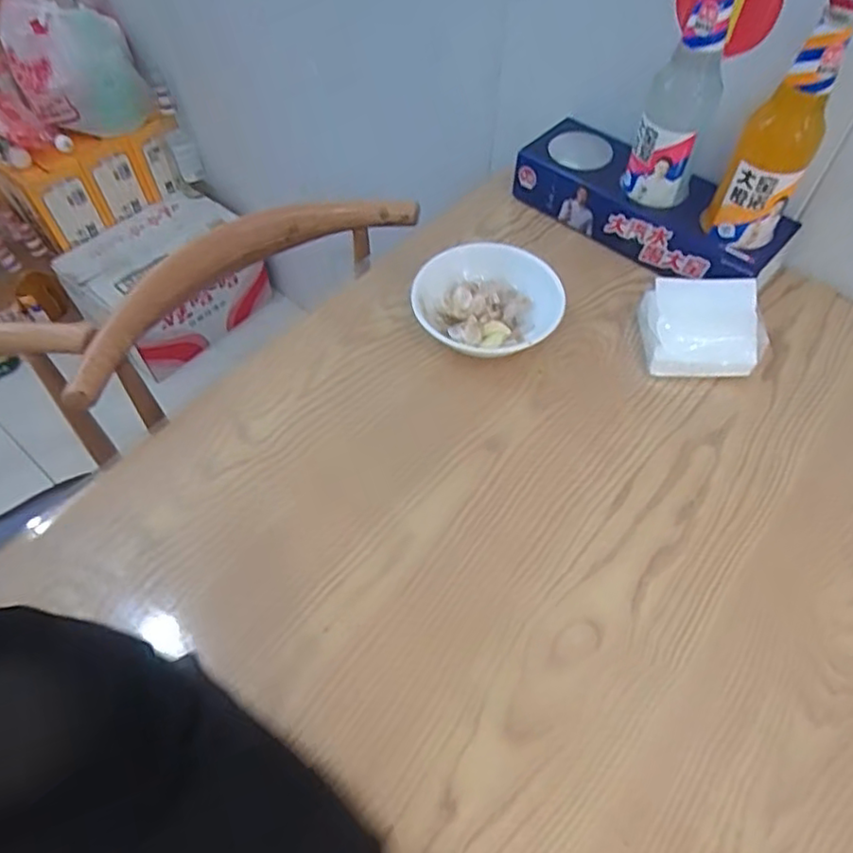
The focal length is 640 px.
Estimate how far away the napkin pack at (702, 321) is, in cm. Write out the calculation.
Edges: (639, 327), (764, 327)
Real size ≈ 12.4 cm
Size in the image = 764 - 639 = 125 px
Distance from the camera = focal length * real size / size in the image = 640 * 12.4 / 125 = 63.5 cm
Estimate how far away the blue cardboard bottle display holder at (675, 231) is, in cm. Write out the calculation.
Edges: (518, 151), (777, 266)
Real size ≈ 32.2 cm
Size in the image = sqrt((777 - 518)^2 + (266 - 151)^2) = 283 px
Distance from the camera = focal length * real size / size in the image = 640 * 32.2 / 283 = 72.8 cm
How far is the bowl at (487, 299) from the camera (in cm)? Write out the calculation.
Edges: (409, 297), (566, 297)
Real size ≈ 16.2 cm
Size in the image = 566 - 409 = 157 px
Distance from the camera = focal length * real size / size in the image = 640 * 16.2 / 157 = 66.0 cm
